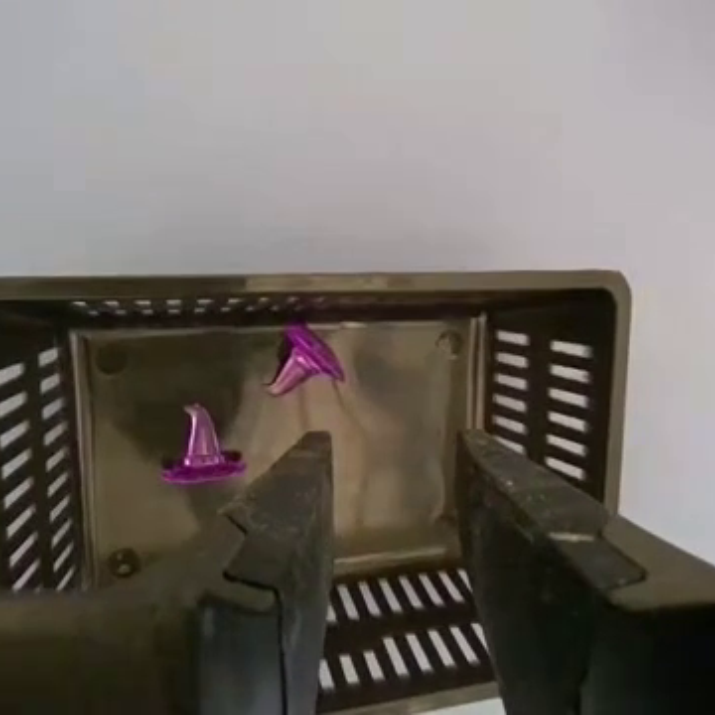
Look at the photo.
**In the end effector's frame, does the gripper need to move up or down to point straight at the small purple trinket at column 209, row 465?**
Down.

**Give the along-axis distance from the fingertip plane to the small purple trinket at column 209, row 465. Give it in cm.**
6.8 cm.

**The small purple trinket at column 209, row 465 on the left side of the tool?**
Yes.

